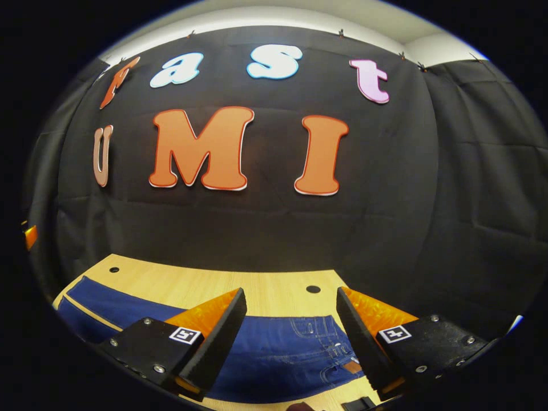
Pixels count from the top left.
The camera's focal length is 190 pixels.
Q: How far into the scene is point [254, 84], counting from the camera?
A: The depth is 47.3 cm.
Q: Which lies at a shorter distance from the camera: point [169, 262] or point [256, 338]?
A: The nearer one is point [256, 338].
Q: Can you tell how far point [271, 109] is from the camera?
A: Roughly 50.1 cm from the viewpoint.
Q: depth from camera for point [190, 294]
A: It's about 50.6 cm away.
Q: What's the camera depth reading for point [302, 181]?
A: I'd say 57.5 cm.
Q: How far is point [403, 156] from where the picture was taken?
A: Approximately 56.0 cm.
